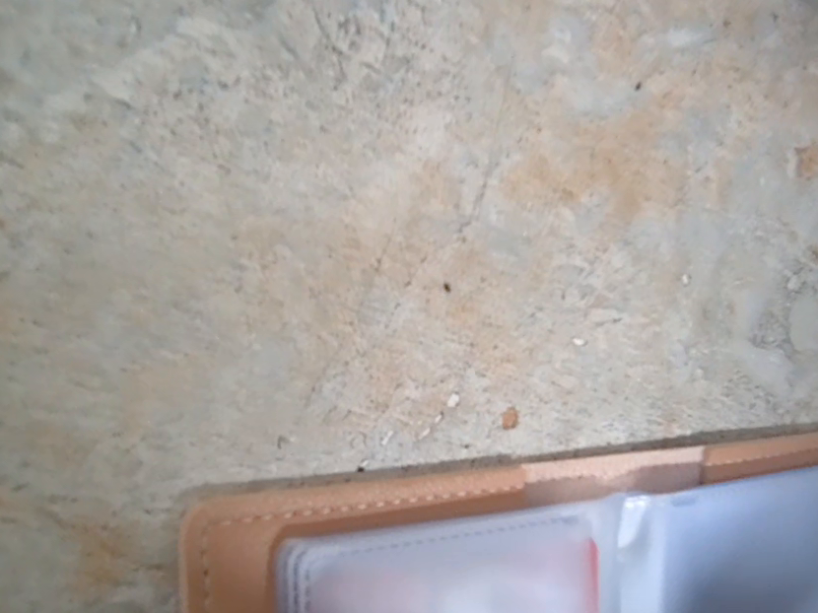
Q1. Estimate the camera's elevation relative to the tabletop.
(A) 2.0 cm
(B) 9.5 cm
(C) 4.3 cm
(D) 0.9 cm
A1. B

